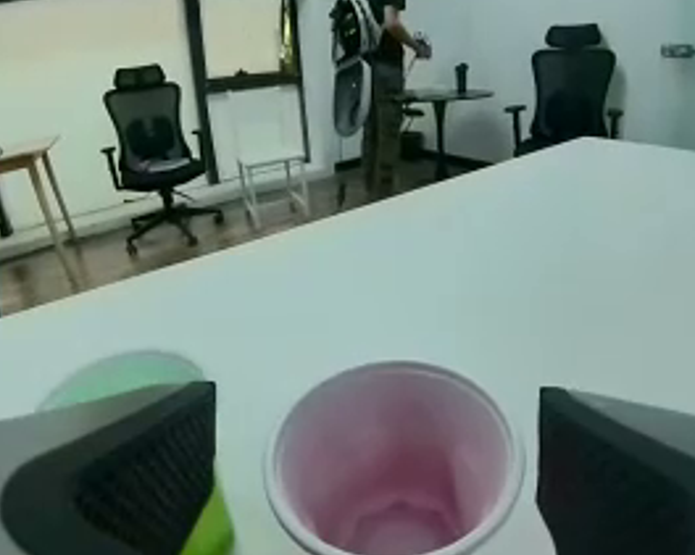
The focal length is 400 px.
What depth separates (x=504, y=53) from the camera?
255.5 cm

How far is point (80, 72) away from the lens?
8.061ft

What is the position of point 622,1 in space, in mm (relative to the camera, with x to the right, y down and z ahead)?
(1635, -1576, 1689)

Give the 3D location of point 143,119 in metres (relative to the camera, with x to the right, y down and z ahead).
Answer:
(-1.397, -1.018, 2.411)

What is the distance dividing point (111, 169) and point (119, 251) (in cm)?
53.3

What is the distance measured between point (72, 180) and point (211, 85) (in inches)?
53.43

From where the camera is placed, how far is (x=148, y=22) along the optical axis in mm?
2543

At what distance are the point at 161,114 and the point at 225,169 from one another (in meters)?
0.906

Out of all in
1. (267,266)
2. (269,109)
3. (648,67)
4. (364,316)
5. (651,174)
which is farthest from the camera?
(269,109)

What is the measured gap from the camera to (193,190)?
3.204 meters

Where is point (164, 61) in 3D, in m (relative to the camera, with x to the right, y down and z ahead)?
(-1.494, -1.661, 2.746)

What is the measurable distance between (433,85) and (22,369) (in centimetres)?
368.0

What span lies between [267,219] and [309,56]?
1.588m

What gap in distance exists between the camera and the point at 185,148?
2.600 meters

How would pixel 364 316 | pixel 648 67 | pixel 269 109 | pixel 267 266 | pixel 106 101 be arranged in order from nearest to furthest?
pixel 364 316 < pixel 267 266 < pixel 648 67 < pixel 106 101 < pixel 269 109

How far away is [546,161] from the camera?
0.681 meters

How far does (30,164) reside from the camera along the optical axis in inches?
64.89

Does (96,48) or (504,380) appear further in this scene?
(96,48)

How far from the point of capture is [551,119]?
2176mm

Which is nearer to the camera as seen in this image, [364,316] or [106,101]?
[364,316]

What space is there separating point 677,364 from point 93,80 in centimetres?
350.6

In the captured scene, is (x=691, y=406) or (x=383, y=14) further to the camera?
(x=383, y=14)

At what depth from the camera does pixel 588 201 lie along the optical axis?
1.610 ft
